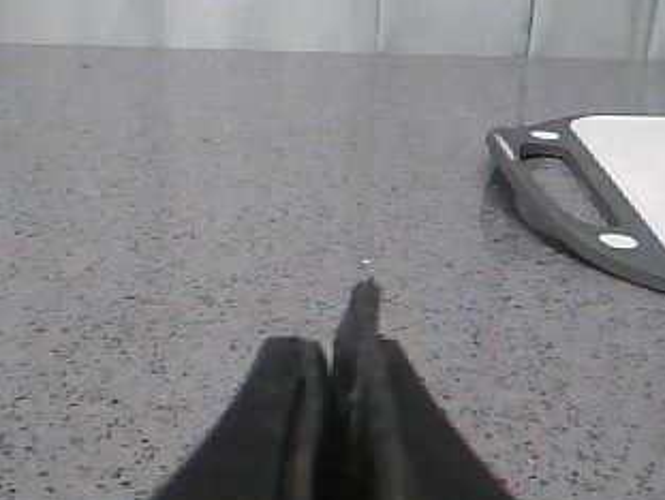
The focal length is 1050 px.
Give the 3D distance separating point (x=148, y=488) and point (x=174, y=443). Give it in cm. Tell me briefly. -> My estimate is 2.1 centimeters.
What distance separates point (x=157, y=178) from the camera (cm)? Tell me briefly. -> Somewhere near 50.9 centimeters.
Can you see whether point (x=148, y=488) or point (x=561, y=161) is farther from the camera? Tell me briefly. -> I think point (x=561, y=161).
